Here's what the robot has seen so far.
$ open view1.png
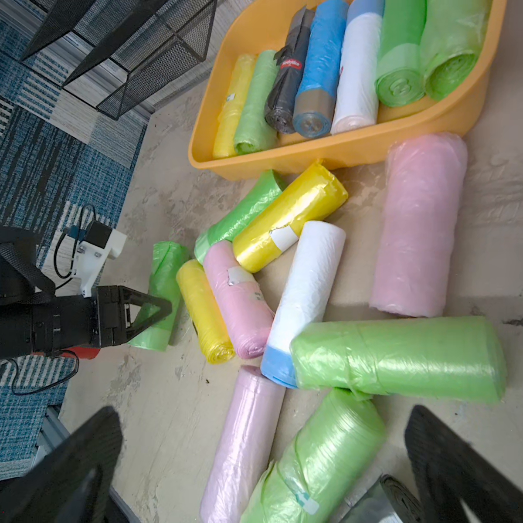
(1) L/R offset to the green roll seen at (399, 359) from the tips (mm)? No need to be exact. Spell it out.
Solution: ninety-three millimetres right
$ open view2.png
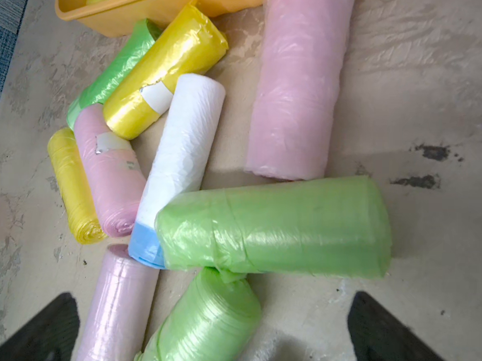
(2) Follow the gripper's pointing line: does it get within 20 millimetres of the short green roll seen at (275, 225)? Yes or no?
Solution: no
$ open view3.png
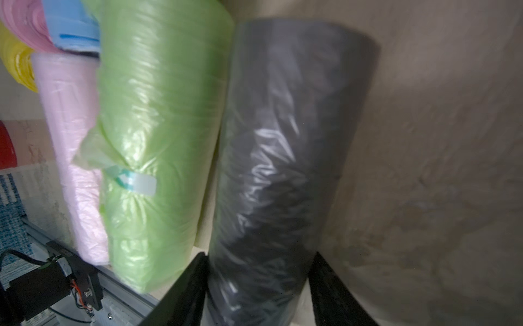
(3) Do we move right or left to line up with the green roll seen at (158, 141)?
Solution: left
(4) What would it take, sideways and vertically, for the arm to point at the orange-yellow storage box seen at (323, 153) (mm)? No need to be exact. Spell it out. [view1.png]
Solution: fifty-six millimetres right; forty-seven millimetres up
